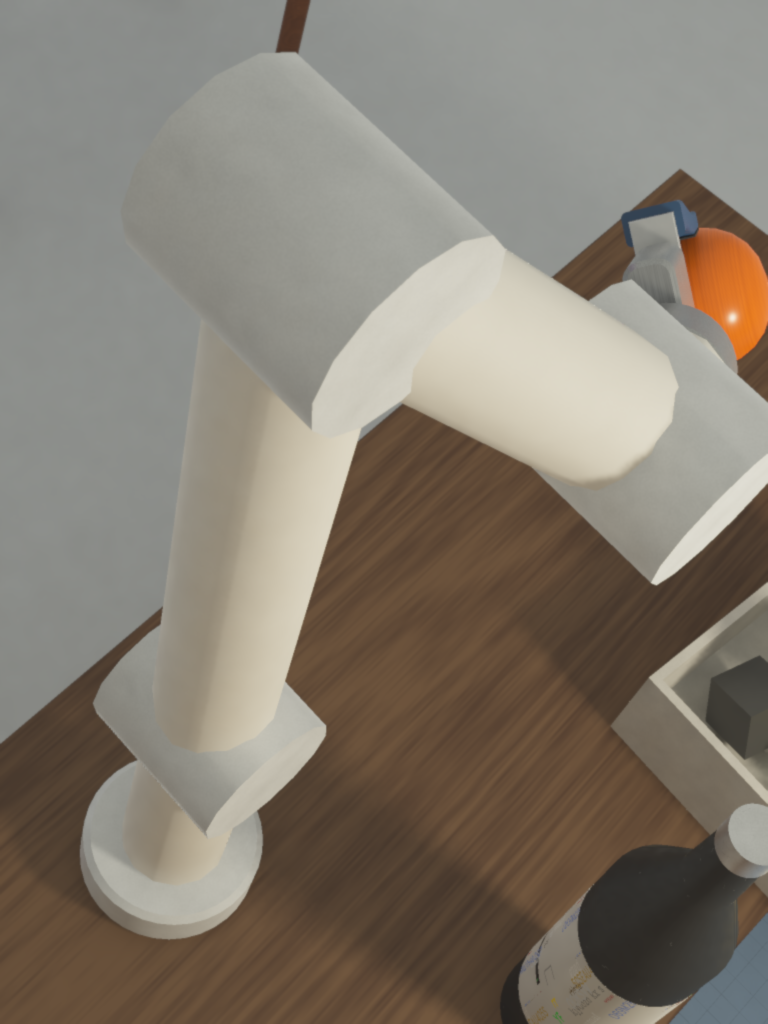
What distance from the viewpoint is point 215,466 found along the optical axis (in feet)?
1.913

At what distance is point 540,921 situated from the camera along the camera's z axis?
1.036 m

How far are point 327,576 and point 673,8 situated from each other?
1.737m

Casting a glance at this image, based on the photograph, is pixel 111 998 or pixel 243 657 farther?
pixel 111 998

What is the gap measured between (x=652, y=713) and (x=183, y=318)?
1123 mm

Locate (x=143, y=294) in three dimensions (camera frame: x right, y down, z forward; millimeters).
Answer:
(-299, -271, 2052)

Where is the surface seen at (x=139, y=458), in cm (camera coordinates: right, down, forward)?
(-28.5, -6.2, 192.4)

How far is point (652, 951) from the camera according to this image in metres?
0.824

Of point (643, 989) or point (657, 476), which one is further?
point (643, 989)

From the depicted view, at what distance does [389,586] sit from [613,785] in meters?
0.203

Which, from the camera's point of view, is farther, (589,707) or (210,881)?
(589,707)

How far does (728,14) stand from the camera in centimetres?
260.1

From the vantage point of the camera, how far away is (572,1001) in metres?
0.901

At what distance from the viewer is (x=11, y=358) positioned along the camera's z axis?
1959 mm

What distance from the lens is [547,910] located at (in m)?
1.041

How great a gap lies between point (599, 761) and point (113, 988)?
35.4cm

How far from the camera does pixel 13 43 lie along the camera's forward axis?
87.77 inches
